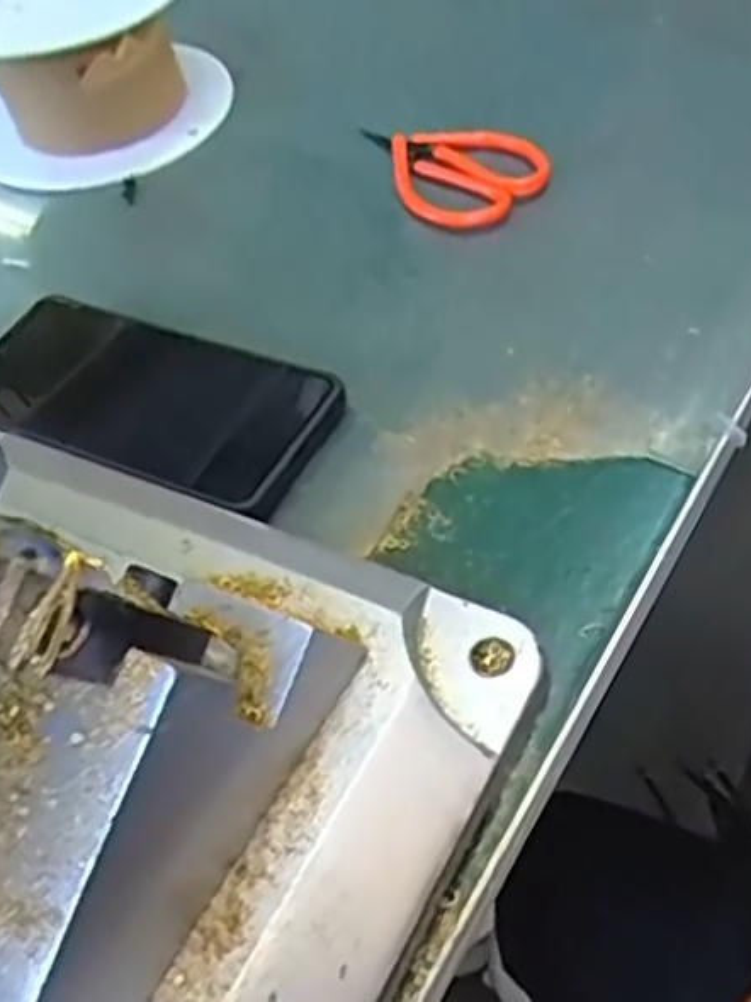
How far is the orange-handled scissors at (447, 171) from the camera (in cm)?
53.5
